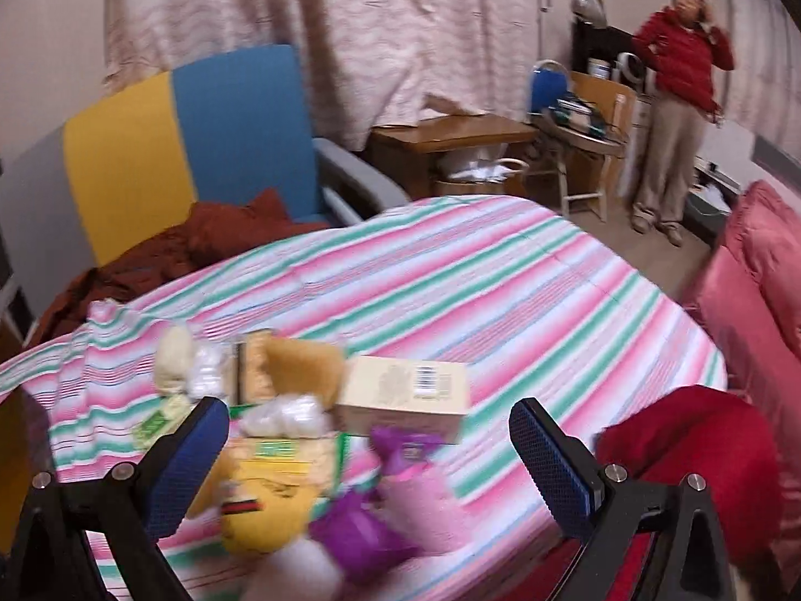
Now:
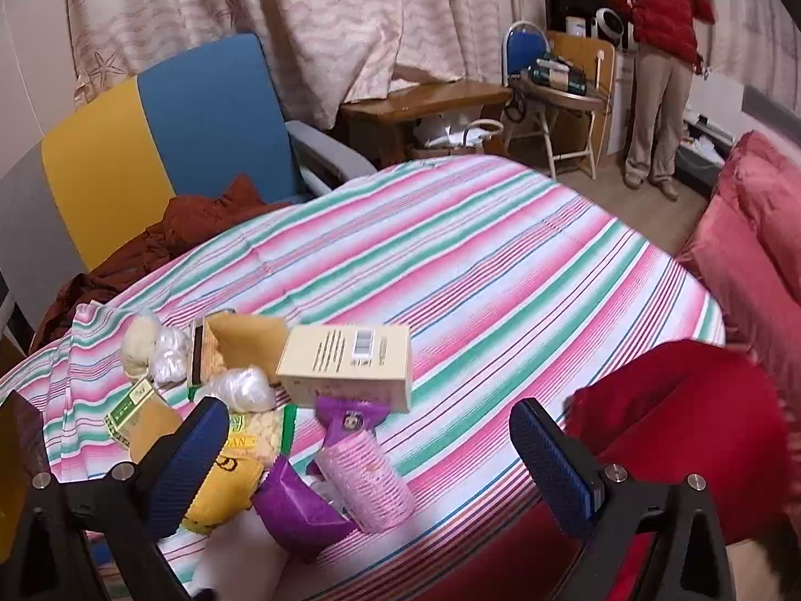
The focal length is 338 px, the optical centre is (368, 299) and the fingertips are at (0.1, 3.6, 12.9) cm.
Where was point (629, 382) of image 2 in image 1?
[650, 421]
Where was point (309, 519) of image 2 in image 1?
[373, 545]
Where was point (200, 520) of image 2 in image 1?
[256, 547]
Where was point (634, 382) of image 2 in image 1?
[653, 422]
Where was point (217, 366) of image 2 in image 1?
[262, 387]
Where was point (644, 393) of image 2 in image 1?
[662, 431]
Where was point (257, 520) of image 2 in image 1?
[317, 546]
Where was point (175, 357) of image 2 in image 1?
[214, 373]
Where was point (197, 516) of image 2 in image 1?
[255, 543]
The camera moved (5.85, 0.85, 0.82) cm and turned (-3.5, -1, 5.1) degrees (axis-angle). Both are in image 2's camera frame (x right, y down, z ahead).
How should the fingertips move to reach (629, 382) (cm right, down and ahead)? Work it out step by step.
Same point in image 1: (650, 421)
Lens distortion: too large to triangulate
Depth by eye ≈ 20.3 cm
Right of the camera ≈ 20.8 cm
Down from the camera ≈ 6.5 cm
From the fingertips = (right, down, depth) − fingertips = (20.8, 6.5, 20.3) − (0.1, 3.6, 12.9) = (20.7, 2.9, 7.4) cm
Between the fingers? no
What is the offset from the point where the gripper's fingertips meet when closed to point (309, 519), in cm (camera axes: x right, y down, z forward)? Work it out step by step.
Same point in image 1: (373, 545)
Lens distortion: too large to triangulate
Depth by eye ≈ 16.9 cm
Right of the camera ≈ -3.6 cm
Down from the camera ≈ 13.1 cm
From the fingertips = (right, down, depth) − fingertips = (-3.6, 13.1, 16.9) − (0.1, 3.6, 12.9) = (-3.7, 9.5, 4.0) cm
Between the fingers? no
